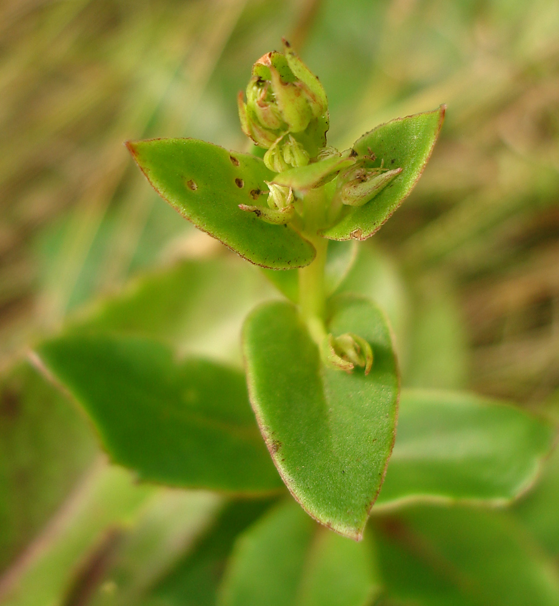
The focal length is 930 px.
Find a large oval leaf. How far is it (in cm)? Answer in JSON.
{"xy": [165, 412], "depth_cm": 11.1}
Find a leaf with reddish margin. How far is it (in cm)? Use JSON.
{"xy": [325, 408], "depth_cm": 9.3}
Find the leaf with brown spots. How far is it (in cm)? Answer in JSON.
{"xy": [219, 197], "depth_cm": 8.9}
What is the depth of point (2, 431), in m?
0.125
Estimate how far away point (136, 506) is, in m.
0.121
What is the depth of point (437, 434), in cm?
11.6
